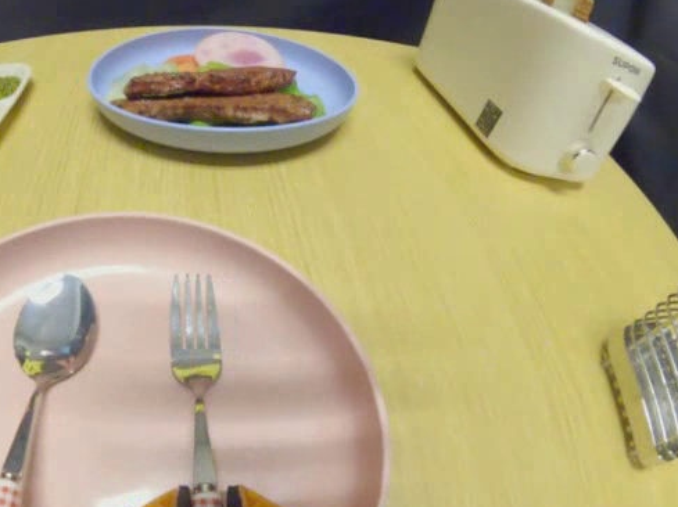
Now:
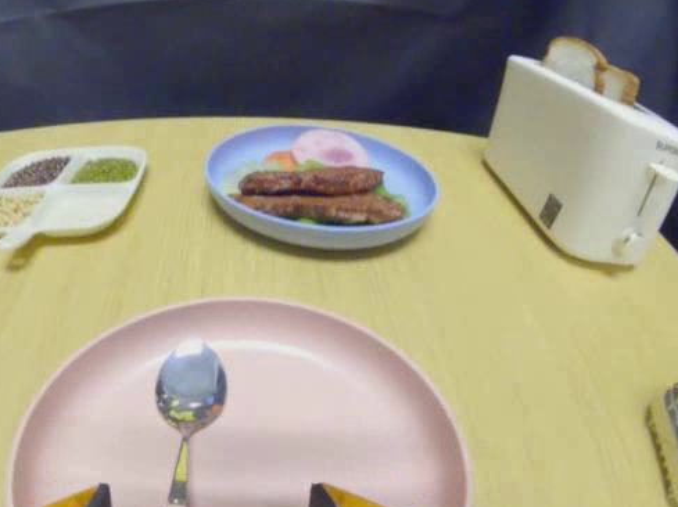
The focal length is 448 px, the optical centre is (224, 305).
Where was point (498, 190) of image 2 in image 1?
[429, 96]
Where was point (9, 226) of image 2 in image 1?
out of view
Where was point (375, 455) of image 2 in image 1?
[271, 399]
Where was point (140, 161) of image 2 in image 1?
[23, 76]
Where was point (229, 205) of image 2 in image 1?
[112, 112]
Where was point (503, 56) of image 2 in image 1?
out of view
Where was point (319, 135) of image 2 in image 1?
[226, 37]
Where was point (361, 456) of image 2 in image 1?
[254, 401]
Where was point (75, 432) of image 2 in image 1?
out of view
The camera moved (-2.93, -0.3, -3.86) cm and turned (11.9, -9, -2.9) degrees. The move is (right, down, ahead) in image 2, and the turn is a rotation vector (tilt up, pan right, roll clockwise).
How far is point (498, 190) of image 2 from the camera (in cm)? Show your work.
In image 1: (429, 96)
Lens distortion: too large to triangulate
Estimated depth ≈ 43.4 cm
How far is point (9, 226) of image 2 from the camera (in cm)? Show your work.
In image 1: out of view, so can't triangulate
Estimated depth ≈ 32.9 cm
